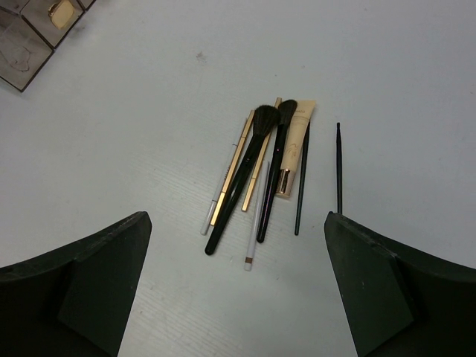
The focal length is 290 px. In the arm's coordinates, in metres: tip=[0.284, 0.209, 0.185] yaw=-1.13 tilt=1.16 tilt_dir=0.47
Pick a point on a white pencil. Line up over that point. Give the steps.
White pencil: at (250, 254)
Spot straight below the gripper: (248, 246)
Gap right in the image: about 0.002 m
Gap up in the image: about -0.010 m
Image right, in the arm's axes = (cos(yaw), sin(yaw)) = (cos(-1.13), sin(-1.13)) = (0.427, -0.904)
Image up, in the arm's axes = (-sin(yaw), cos(yaw)) = (0.904, 0.427)
Move = gap right * image right + gap up * image up = 0.002 * (0.427, -0.904) + (-0.010) * (0.904, 0.427) = (-0.008, -0.006) m
New position = tip + move = (0.284, 0.209) + (-0.008, -0.006) = (0.276, 0.203) m
Length of the move = sqrt((-0.008)^2 + (-0.006)^2) = 0.010 m
Lined up already (within 0.02 m)? 0.010 < 0.02, so yes
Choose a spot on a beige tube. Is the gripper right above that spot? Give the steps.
Beige tube: at (300, 122)
Spot straight below the gripper: (248, 246)
Gap right in the image: about 0.063 m
Gap up in the image: about 0.141 m
Image right, in the arm's axes = (cos(yaw), sin(yaw)) = (cos(-1.13), sin(-1.13)) = (0.427, -0.904)
Image up, in the arm's axes = (-sin(yaw), cos(yaw)) = (0.904, 0.427)
Move = gap right * image right + gap up * image up = 0.063 * (0.427, -0.904) + 0.141 * (0.904, 0.427) = (0.154, 0.003) m
New position = tip + move = (0.284, 0.209) + (0.154, 0.003) = (0.438, 0.212) m
Length of the move = sqrt(0.154^2 + 0.003^2) = 0.154 m
Lined up (within 0.02 m)? 0.154 >= 0.02, so no
